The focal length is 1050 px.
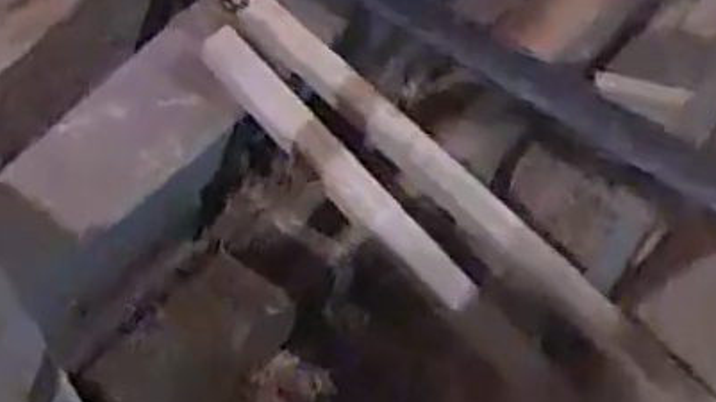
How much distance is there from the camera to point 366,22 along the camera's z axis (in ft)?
5.33

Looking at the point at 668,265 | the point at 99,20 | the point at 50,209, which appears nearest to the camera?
the point at 99,20

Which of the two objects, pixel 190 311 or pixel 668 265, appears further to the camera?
pixel 668 265

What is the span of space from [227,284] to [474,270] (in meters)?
0.33

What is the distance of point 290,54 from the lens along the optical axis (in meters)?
1.36

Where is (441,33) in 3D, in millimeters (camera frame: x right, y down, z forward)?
(134, -267, 1662)

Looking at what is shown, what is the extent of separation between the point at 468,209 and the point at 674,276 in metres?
0.38

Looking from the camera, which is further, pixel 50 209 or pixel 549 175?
pixel 549 175

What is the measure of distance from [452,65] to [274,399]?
587 millimetres

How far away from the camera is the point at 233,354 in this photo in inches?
54.77

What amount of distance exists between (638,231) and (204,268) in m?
0.65

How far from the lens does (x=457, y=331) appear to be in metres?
1.37

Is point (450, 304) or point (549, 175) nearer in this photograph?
point (450, 304)

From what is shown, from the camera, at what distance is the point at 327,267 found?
4.602 ft

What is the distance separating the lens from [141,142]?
1353 mm

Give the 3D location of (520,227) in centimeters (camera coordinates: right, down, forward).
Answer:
(21.0, 3.5, 136.0)

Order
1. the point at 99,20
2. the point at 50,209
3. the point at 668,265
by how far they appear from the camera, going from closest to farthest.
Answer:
the point at 99,20
the point at 50,209
the point at 668,265

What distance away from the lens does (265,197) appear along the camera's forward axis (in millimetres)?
1398

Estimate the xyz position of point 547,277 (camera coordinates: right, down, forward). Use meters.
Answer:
(0.245, 0.099, 1.364)

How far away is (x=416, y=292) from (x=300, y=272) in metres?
0.16

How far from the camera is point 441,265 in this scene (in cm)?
134.9

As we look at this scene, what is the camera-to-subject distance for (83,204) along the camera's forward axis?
4.379 feet

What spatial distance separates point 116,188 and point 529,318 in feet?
1.85
